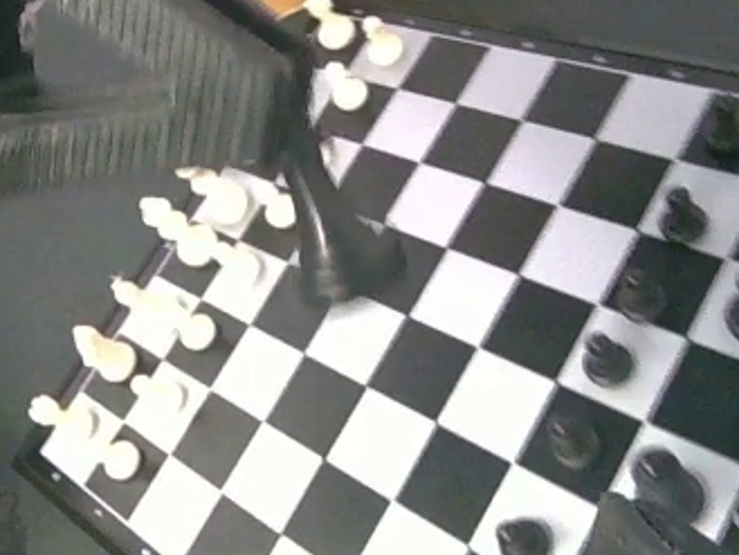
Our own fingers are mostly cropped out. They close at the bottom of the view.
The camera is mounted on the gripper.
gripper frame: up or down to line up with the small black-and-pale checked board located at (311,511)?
Down.
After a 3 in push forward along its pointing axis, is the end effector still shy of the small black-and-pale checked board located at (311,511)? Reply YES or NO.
YES.
